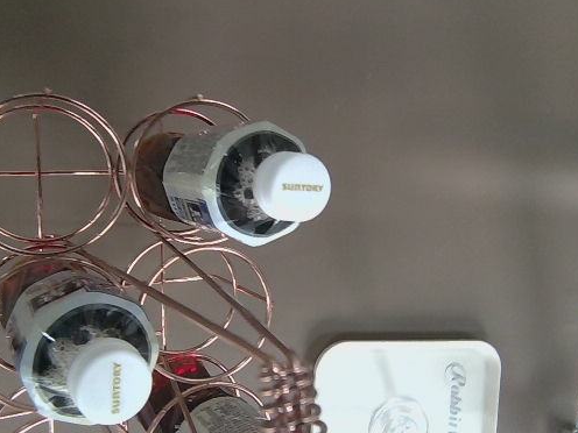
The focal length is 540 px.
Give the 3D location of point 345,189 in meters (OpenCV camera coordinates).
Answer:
(0.058, -0.028, 0.564)

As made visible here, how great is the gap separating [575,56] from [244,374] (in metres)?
0.52

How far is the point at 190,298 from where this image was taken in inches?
20.32

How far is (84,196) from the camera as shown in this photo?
48.2cm

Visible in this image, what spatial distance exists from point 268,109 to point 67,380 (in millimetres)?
370

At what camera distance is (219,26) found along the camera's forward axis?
20.30 inches

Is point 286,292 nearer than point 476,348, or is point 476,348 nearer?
point 286,292

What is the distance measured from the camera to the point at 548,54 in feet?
2.09

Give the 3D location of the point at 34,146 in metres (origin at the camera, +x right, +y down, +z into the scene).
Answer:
(-0.224, -0.062, 0.466)

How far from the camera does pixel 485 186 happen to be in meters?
0.62

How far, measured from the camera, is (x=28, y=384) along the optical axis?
225 millimetres

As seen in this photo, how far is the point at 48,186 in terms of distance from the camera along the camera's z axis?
471mm

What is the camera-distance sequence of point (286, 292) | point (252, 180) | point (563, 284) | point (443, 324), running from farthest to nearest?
point (563, 284)
point (443, 324)
point (286, 292)
point (252, 180)

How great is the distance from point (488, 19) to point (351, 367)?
1.332ft

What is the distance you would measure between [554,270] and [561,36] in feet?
0.88

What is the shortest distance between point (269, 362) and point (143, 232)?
372mm

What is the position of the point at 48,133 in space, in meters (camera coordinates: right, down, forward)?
(-0.212, -0.074, 0.470)

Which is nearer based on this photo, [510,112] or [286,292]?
[286,292]

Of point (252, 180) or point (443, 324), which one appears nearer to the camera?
point (252, 180)

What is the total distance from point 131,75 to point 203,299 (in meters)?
0.22

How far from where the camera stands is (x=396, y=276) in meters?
0.59

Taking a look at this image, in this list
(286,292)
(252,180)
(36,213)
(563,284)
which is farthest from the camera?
(563,284)

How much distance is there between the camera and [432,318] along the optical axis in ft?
1.98
